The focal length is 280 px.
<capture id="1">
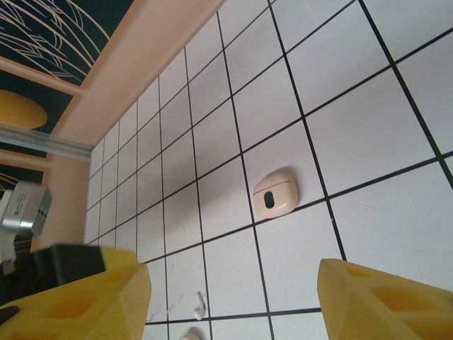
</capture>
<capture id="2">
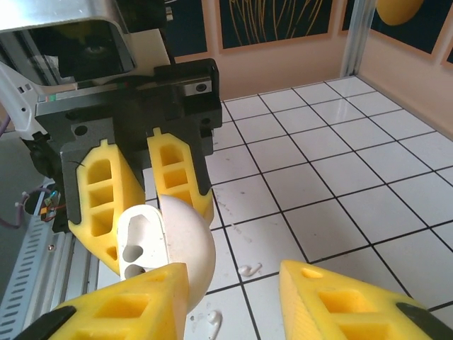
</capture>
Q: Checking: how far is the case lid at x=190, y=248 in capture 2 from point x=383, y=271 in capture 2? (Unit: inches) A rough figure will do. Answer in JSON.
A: {"result_in": 15}
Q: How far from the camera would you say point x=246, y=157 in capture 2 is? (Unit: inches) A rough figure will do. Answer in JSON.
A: {"result_in": 23}
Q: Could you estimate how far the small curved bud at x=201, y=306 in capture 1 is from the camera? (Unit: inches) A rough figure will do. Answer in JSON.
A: {"result_in": 15}
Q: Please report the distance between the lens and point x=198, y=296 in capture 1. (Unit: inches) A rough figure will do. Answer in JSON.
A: {"result_in": 15}
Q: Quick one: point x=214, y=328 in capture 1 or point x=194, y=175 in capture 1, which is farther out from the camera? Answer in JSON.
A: {"result": "point x=194, y=175 in capture 1"}
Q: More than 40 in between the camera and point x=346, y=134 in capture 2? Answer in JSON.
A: {"result": false}
